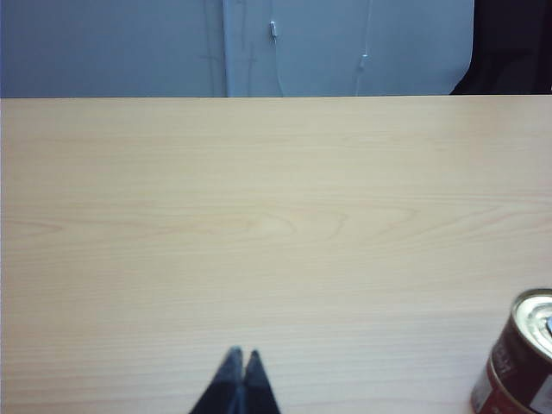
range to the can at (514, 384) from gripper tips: 16 cm
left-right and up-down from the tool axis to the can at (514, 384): 12 cm right; 9 cm down
